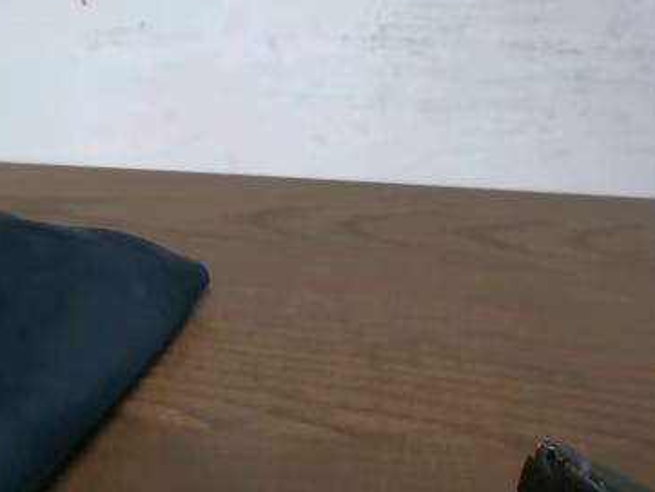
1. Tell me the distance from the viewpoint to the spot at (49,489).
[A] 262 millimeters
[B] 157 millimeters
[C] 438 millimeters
[A]
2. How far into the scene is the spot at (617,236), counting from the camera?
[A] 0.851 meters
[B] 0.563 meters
[B]
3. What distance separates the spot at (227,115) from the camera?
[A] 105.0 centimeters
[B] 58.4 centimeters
[B]
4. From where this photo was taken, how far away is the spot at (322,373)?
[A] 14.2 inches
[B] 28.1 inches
[A]
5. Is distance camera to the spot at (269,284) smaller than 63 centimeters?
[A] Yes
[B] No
[A]
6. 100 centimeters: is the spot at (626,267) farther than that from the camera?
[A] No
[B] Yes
[A]
